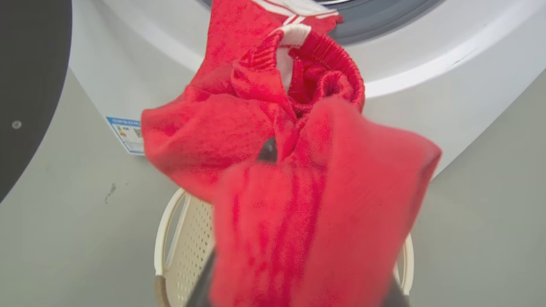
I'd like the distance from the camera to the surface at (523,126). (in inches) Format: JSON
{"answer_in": 26.1}
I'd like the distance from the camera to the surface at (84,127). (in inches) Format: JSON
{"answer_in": 25.6}
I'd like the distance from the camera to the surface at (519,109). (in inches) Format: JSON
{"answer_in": 27.4}
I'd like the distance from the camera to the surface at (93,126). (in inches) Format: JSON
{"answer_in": 25.6}
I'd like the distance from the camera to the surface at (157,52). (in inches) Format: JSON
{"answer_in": 14.0}
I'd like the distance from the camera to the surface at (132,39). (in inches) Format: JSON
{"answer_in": 13.6}
